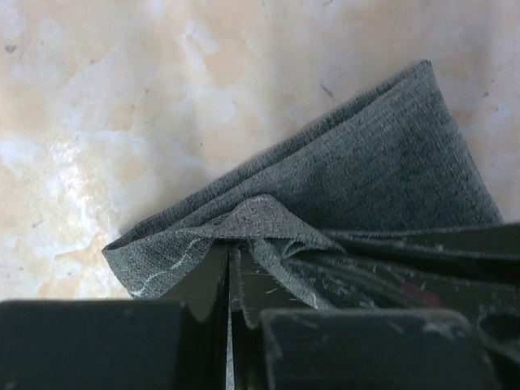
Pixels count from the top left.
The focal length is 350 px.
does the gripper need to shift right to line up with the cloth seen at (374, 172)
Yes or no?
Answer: yes
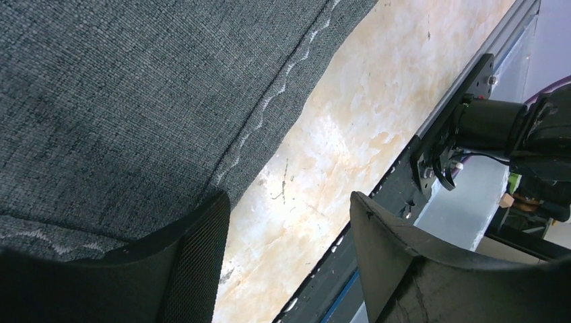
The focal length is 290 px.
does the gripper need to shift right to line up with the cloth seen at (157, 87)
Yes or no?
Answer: no
